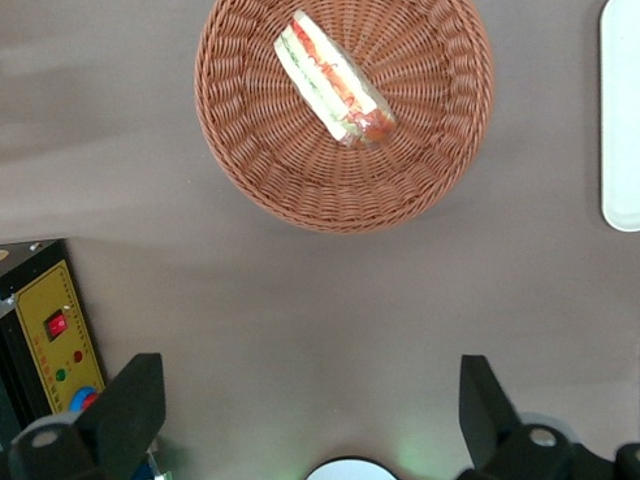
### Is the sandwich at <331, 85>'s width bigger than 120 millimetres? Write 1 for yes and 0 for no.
0

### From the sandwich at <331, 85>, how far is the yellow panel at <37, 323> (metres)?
~0.413 metres

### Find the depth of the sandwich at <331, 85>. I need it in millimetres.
448 millimetres, roughly.

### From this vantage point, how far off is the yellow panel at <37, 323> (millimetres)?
It's roughly 545 millimetres from the lens.

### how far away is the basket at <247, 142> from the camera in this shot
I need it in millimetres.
Roughly 545 millimetres.

